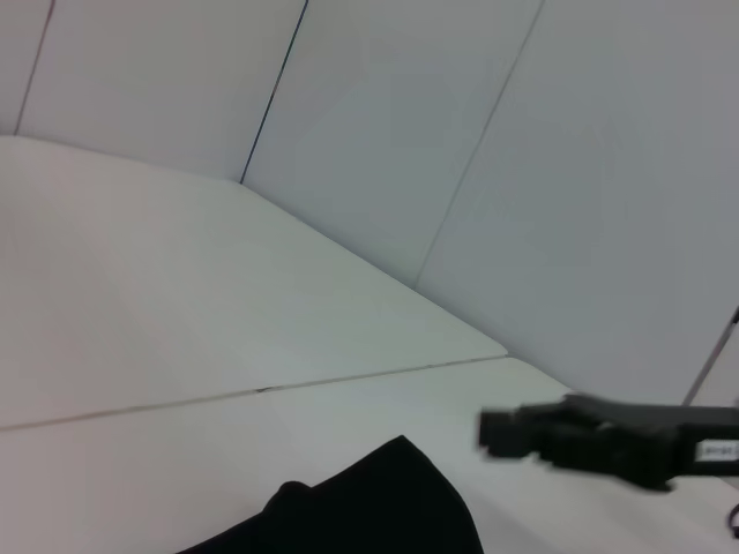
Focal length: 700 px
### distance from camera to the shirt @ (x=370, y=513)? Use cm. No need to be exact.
41

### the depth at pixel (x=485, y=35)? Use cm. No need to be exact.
101

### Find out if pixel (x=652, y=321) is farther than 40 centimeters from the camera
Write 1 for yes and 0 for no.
1

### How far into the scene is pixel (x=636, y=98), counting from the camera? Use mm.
879

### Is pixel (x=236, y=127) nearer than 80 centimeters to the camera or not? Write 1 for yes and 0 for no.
0

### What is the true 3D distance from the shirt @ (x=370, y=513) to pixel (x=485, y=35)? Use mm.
789

